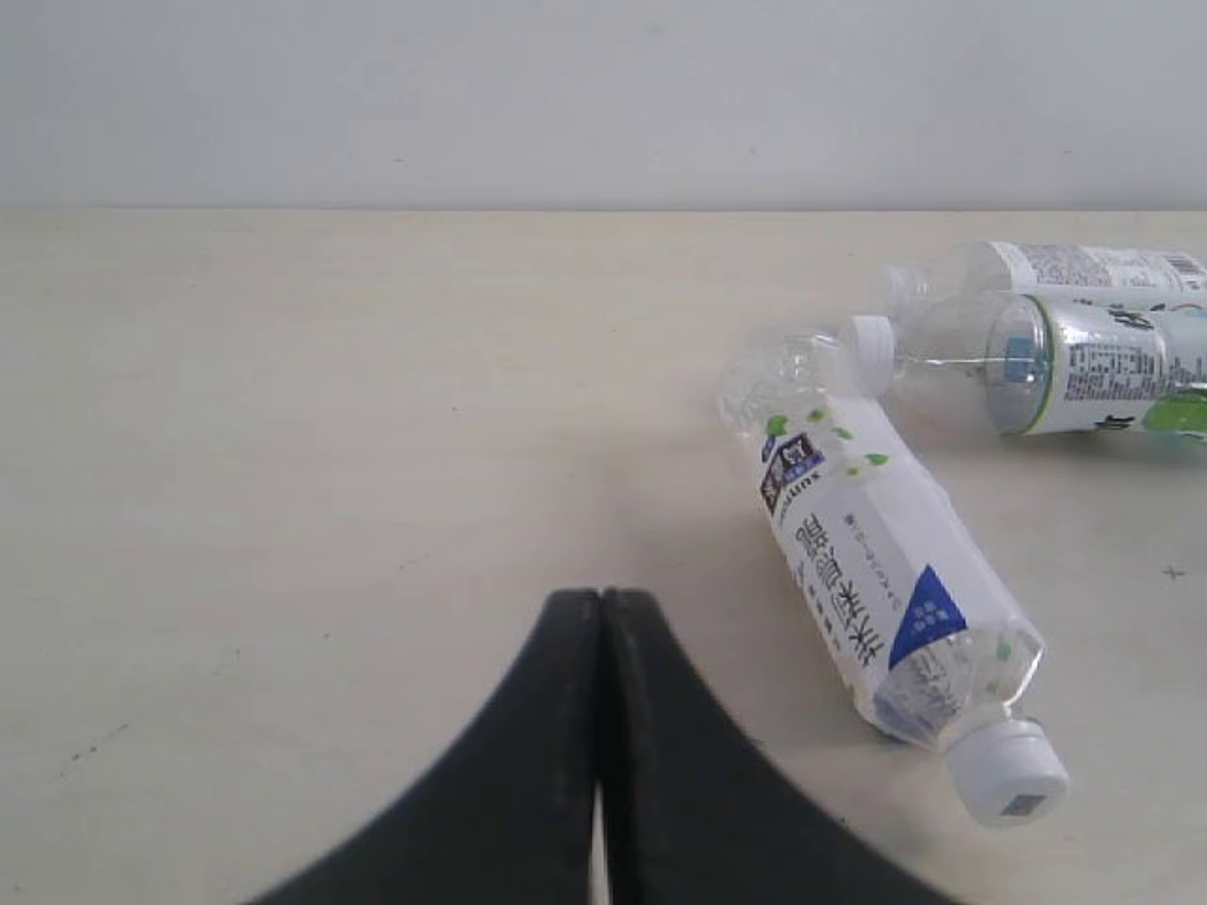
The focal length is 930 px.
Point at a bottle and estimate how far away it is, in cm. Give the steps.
Location: (932, 645)
Edges: (821, 633), (968, 534)
Size in the image = √((968 - 821)² + (633 - 534)²) = 177 px
Real size ≈ 6.2 cm
Distance = focal length × real size / size in the image = 930 × 6.2 / 177 = 32.6 cm
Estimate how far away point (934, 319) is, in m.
0.498
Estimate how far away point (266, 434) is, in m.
0.436
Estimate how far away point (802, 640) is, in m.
0.355
